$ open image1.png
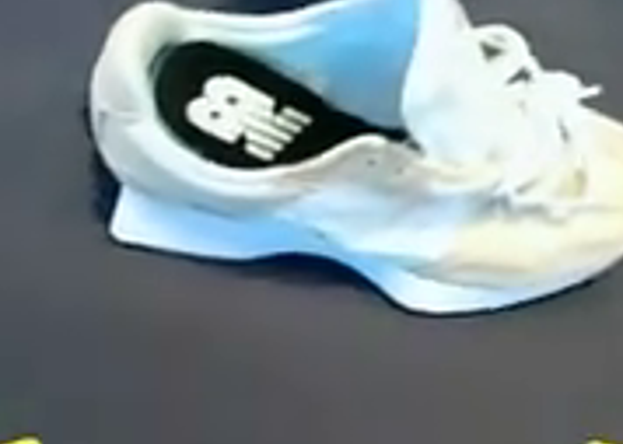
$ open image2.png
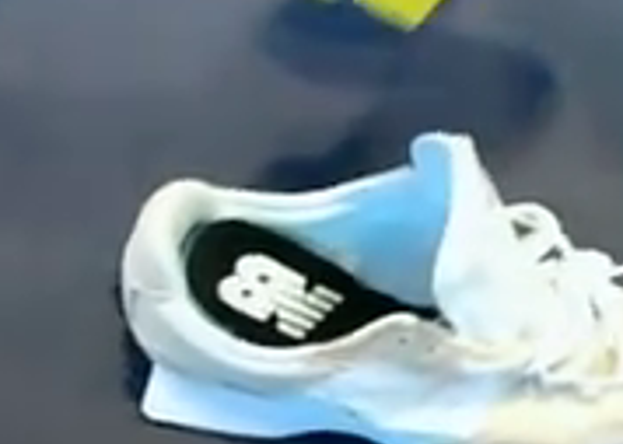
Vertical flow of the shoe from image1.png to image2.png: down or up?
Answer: down
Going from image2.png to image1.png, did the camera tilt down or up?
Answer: down
